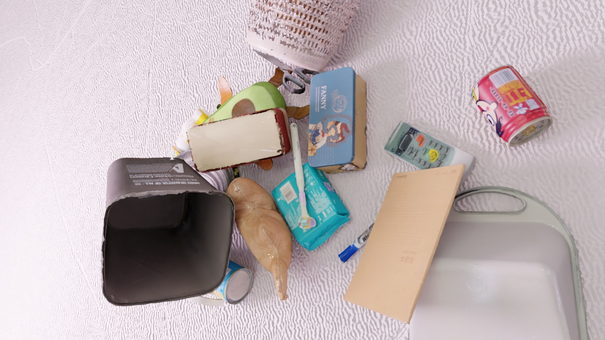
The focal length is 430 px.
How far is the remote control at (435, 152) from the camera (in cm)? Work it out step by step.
Edge pixels: (390, 134), (470, 173)
True size parallel to the image plane ≈ 13.3 cm
Size in the image = √((470 - 390)² + (173 - 134)²) = 89 px
Distance from the camera = focal length · true size / size in the image = 430 · 13.3 / 89 = 64.3 cm
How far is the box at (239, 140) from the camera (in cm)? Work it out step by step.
Edge pixels: (190, 150), (289, 128)
True size parallel to the image plane ≈ 17.4 cm
Size in the image = √((289 - 190)² + (150 - 128)²) = 101 px
Distance from the camera = focal length · true size / size in the image = 430 · 17.4 / 101 = 74.1 cm
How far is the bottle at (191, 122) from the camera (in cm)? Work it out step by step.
Edge pixels: (202, 109), (176, 156)
True size parallel to the image plane ≈ 11.5 cm
Size in the image = √((202 - 176)² + (156 - 109)²) = 54 px
Distance from the camera = focal length · true size / size in the image = 430 · 11.5 / 54 = 91.6 cm
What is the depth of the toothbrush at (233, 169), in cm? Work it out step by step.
Edge pixels: (224, 103), (237, 177)
True size parallel to the image plane ≈ 15.9 cm
Size in the image = √((237 - 224)² + (177 - 103)²) = 75 px
Distance from the camera = focal length · true size / size in the image = 430 · 15.9 / 75 = 91.2 cm
